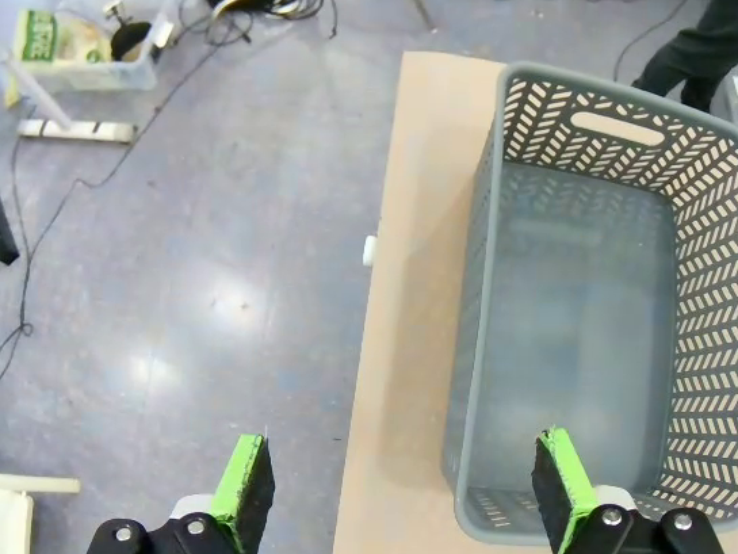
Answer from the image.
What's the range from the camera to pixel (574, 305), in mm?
About 388 millimeters from the camera.
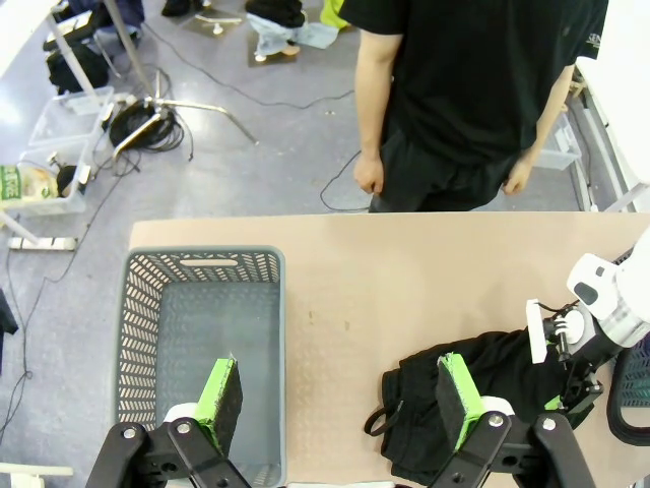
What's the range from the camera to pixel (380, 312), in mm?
About 557 millimeters from the camera.
